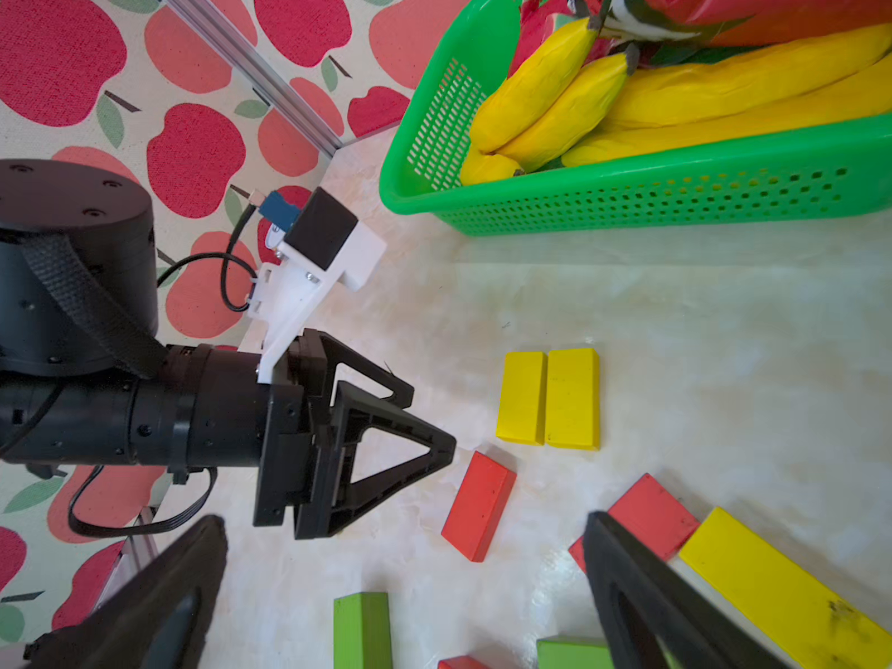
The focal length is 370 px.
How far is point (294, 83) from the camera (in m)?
0.71
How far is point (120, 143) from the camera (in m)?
0.60
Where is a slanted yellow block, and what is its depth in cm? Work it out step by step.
Location: (522, 412)
Endpoints: (519, 442), (526, 352)
Size in pixels = √((526 - 519)² + (442 - 352)²) = 90 px
Actual size ≈ 6.1 cm
Distance from the camera = focal length × actual size / size in pixels = 370 × 6.1 / 90 = 25.1 cm
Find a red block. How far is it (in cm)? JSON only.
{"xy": [488, 481], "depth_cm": 26.0}
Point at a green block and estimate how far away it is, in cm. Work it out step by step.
Location: (362, 611)
Endpoints: (334, 631), (389, 630)
Size in pixels = √((389 - 334)² + (631 - 630)²) = 55 px
Actual size ≈ 4.0 cm
Distance from the camera = focal length × actual size / size in pixels = 370 × 4.0 / 55 = 26.9 cm
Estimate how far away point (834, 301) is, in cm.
19.7
